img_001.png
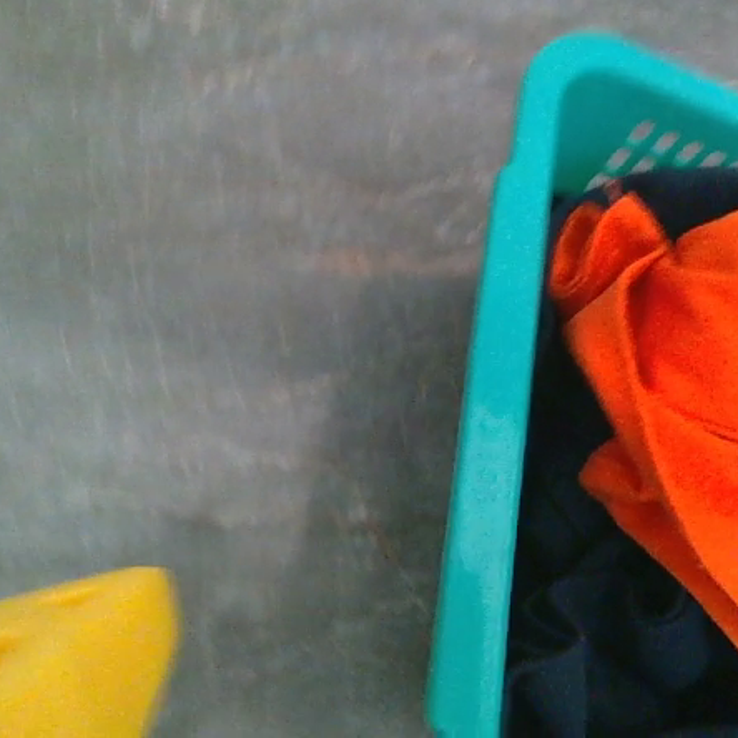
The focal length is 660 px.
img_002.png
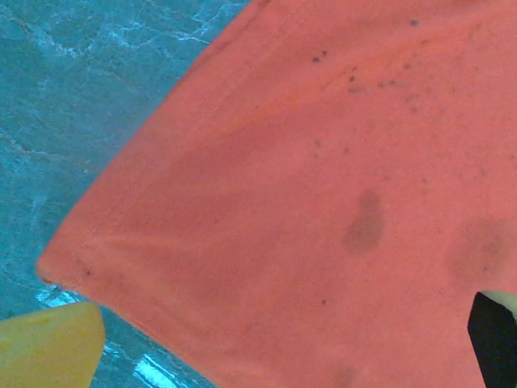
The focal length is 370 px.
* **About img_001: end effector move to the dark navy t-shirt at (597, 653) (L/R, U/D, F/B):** Right by 3.5 cm / down by 7.3 cm / forward by 4.7 cm.
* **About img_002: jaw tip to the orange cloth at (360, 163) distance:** 10.2 cm.
